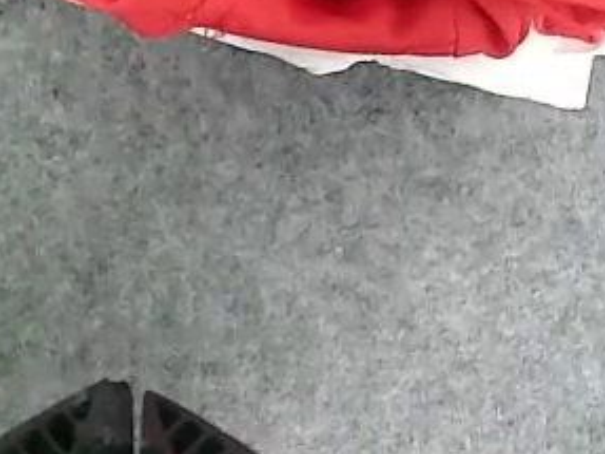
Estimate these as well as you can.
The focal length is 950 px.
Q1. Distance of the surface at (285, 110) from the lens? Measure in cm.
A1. 24.8

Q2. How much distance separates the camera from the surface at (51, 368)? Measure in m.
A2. 0.236

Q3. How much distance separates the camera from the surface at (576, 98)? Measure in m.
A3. 0.269

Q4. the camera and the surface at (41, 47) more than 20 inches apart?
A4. No.

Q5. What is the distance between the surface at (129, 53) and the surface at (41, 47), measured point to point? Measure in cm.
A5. 2.2

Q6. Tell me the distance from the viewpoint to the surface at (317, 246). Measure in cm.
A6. 25.5

